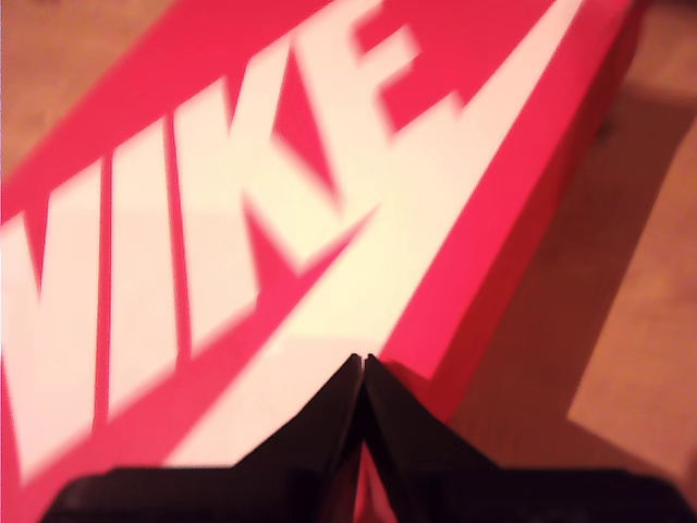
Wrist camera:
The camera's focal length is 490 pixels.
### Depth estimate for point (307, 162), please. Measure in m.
0.195m

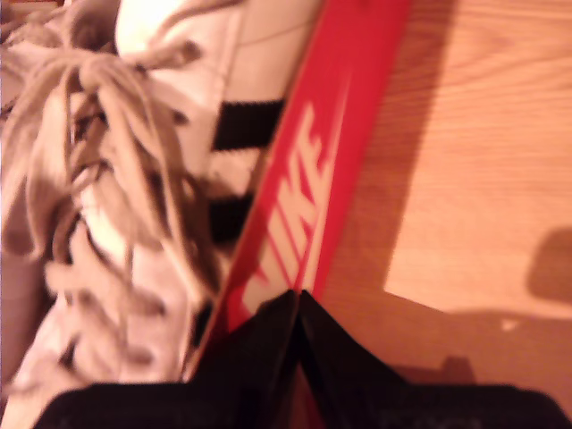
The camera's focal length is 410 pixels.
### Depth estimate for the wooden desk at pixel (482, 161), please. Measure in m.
0.171m

